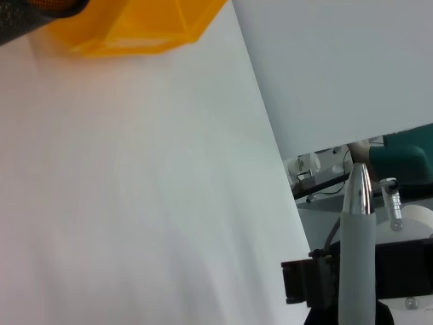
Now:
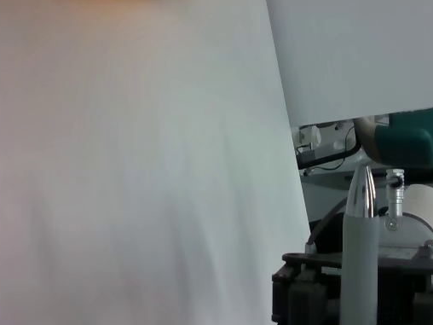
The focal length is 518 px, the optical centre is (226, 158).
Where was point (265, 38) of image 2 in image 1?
[248, 79]
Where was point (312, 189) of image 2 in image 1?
[315, 215]
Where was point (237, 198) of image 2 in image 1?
[235, 236]
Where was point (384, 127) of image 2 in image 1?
[378, 147]
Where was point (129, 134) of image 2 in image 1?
[124, 188]
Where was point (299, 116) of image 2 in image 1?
[291, 147]
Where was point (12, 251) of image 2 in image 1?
[21, 313]
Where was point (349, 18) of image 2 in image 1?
[325, 52]
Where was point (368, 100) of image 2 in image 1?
[353, 127]
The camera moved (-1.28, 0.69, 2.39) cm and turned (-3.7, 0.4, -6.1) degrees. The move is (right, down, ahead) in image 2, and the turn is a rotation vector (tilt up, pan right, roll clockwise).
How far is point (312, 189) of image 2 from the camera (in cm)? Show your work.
In image 1: (315, 215)
Lens distortion: small
Without the rotation = (315, 215) rotated by (3.7, -0.4, 6.1) degrees = (306, 190)
Shift in x = 306 - 312 = -6 px, too small to triangulate
Depth ≈ 211.0 cm
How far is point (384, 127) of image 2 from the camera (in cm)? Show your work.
In image 1: (378, 147)
Lens distortion: small
Without the rotation = (378, 147) rotated by (3.7, -0.4, 6.1) degrees = (377, 130)
Shift in x = 377 - 384 = -7 px, too small to triangulate
Depth ≈ 131.0 cm
